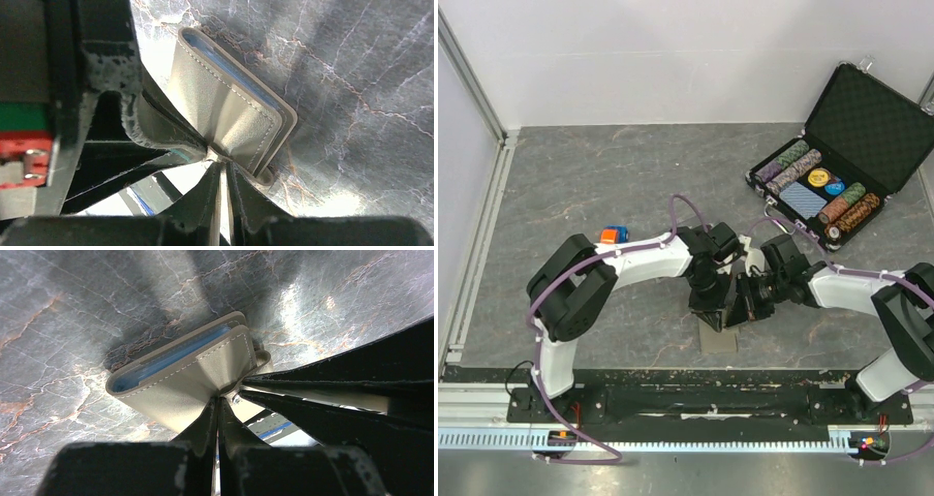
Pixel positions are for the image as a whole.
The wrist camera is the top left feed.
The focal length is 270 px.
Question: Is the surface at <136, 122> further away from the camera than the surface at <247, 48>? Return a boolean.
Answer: False

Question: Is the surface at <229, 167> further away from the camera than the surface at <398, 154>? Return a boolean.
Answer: True

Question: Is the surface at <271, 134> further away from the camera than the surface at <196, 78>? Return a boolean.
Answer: False

